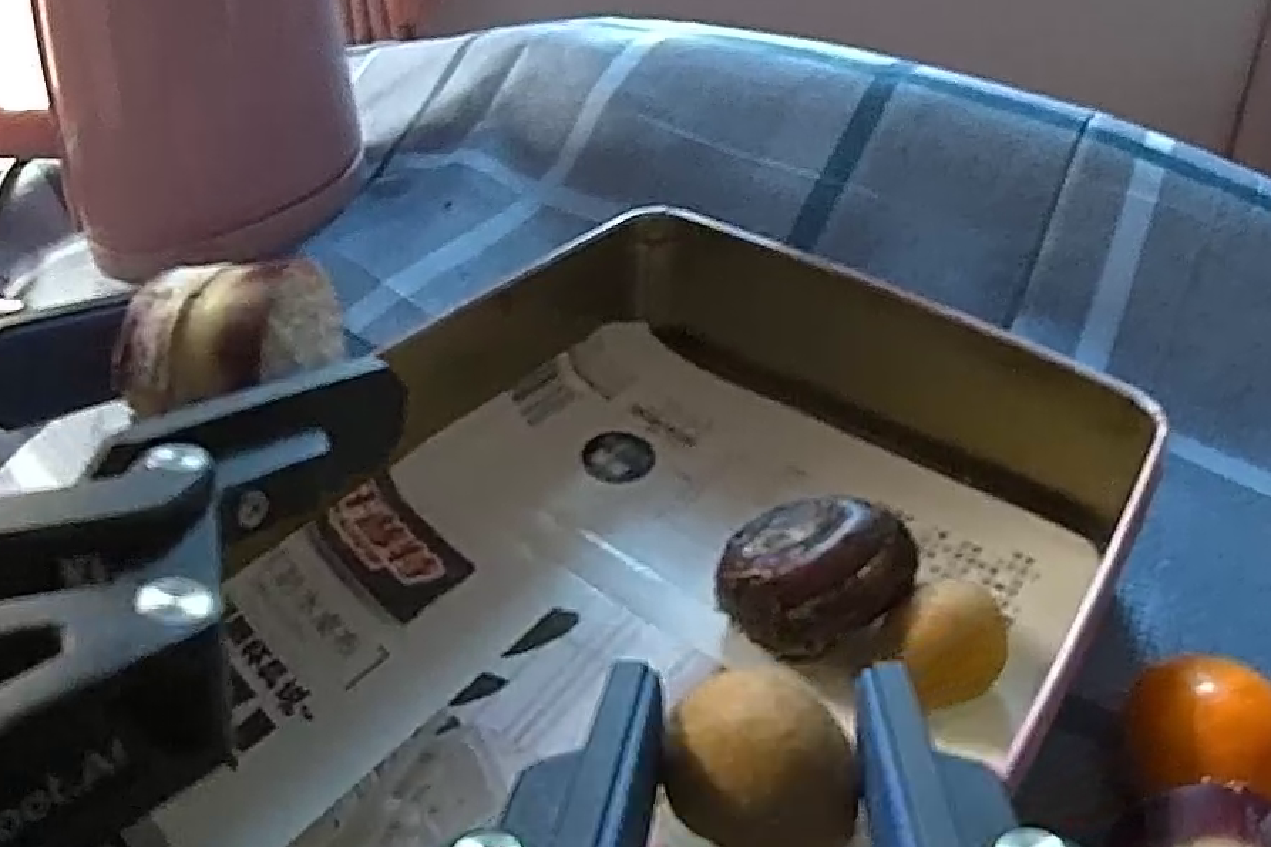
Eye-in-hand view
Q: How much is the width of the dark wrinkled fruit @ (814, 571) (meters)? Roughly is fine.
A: Roughly 0.04 m
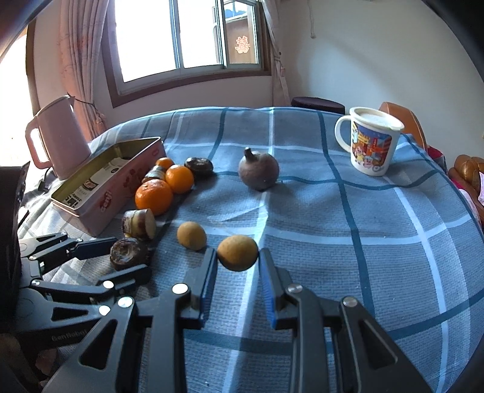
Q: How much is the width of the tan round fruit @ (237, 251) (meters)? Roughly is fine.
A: Roughly 0.03 m
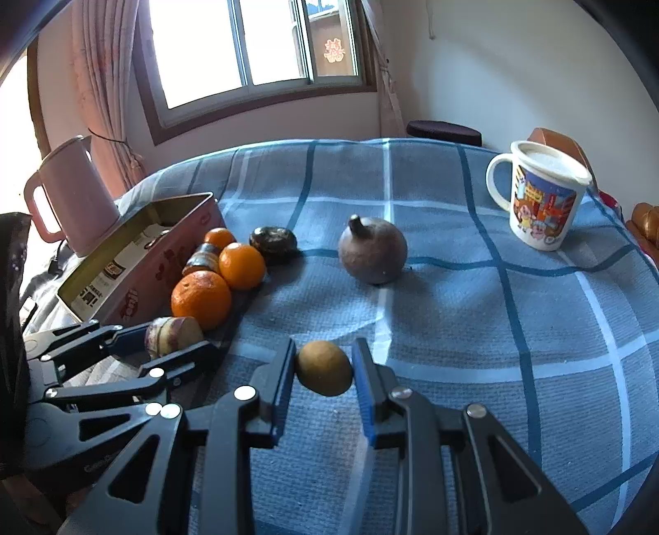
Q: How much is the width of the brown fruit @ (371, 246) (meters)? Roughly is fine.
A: Roughly 0.05 m
